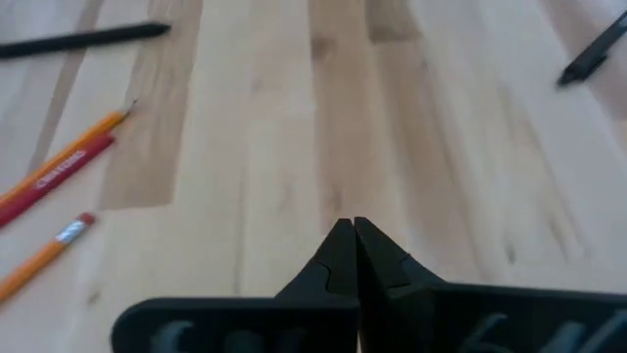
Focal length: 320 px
- Say which is more distant from the camera: the red crayon seen at (59, 176) or point (451, 204).
A. point (451, 204)
B. the red crayon seen at (59, 176)
- B.
- Say which is more distant from the camera: point (313, 177) or point (241, 18).
A. point (313, 177)
B. point (241, 18)
- B.
- Say which is more distant from the camera: point (586, 274) or point (174, 112).
A. point (586, 274)
B. point (174, 112)
- B.
- Work out how far point (338, 177) is from the camera's viewpoint.
A. 80.9 cm
B. 18.5 cm
C. 38.7 cm
- B.
- How far is point (157, 244) from me, looking through this camera?
A. 4.0 cm
B. 17.8 cm
C. 1.9 cm
D. 8.5 cm
- B.
